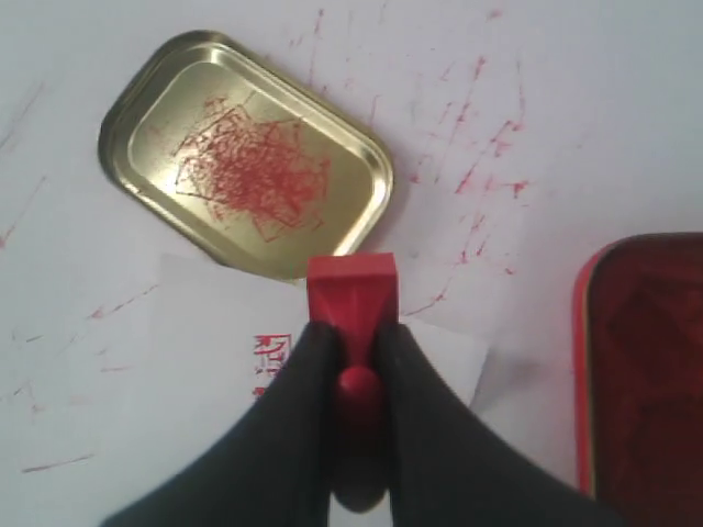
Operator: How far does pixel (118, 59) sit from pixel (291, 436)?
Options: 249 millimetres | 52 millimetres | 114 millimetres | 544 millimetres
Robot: 249 millimetres
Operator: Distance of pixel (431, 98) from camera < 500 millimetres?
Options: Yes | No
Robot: Yes
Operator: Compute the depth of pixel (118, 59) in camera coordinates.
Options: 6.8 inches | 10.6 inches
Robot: 10.6 inches
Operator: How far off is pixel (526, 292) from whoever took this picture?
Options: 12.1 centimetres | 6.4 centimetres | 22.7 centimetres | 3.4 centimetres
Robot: 22.7 centimetres
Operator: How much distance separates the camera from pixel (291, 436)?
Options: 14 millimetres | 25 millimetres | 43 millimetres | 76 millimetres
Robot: 76 millimetres
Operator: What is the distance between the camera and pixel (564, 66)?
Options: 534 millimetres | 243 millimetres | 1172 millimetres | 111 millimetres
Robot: 243 millimetres
